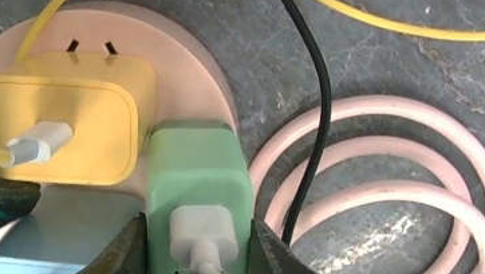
Operator: Scanning the photo from top to bottom, which of the green plug at column 197, row 164 or the yellow plug at column 102, row 96 would you reach first?
Robot: the yellow plug
Operator: If the robot must leave behind whichever item appears nearer the top of the photo, which of the yellow plug at column 102, row 96 or the green plug at column 197, row 164 does it take?
Robot: the green plug
Operator: With a barrier placed midway between the green plug at column 197, row 164 and the yellow plug at column 102, row 96, which side of it in the image, right or left, would the arm reach to grab the green plug at column 197, row 164?
Robot: right
